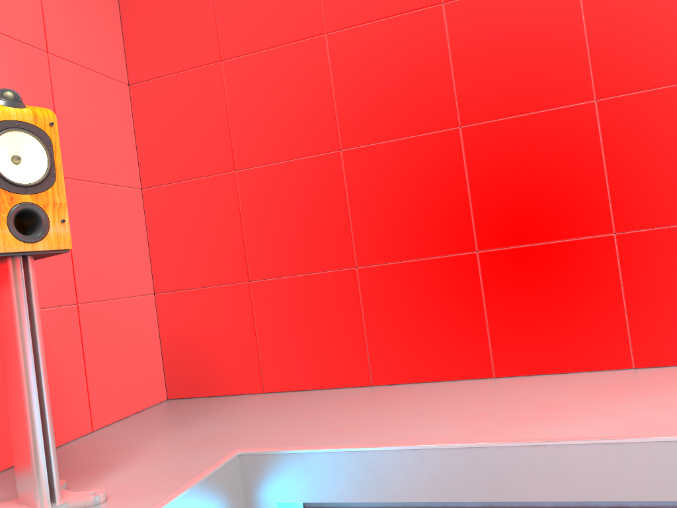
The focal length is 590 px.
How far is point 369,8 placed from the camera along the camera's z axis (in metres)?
2.43

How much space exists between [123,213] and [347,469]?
1.60 m

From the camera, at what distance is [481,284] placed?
7.59 ft

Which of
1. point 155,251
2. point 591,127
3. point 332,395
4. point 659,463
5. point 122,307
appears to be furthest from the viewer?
point 155,251

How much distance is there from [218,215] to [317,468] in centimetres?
135

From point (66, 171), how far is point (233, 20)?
0.98 metres

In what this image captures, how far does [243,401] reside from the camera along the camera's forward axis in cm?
248

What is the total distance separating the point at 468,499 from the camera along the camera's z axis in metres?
1.55

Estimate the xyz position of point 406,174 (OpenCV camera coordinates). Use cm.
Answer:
(28, -32, 239)

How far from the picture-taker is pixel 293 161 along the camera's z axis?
254cm

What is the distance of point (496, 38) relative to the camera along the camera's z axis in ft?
7.47

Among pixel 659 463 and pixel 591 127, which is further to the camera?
pixel 591 127

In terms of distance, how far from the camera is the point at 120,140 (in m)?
2.68

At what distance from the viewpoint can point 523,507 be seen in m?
1.70

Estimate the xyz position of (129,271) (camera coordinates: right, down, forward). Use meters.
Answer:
(-0.93, 0.08, 2.62)

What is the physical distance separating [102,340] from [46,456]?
3.21ft

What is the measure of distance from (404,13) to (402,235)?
0.90m

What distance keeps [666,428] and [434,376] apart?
1001 mm

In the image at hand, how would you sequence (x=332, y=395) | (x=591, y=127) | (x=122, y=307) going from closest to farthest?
(x=591, y=127) < (x=332, y=395) < (x=122, y=307)

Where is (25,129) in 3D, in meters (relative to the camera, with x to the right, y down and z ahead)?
(-0.77, -0.31, 1.45)

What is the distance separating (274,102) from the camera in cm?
256

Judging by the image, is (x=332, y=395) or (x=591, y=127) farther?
(x=332, y=395)

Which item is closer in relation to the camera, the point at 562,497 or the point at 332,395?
the point at 562,497
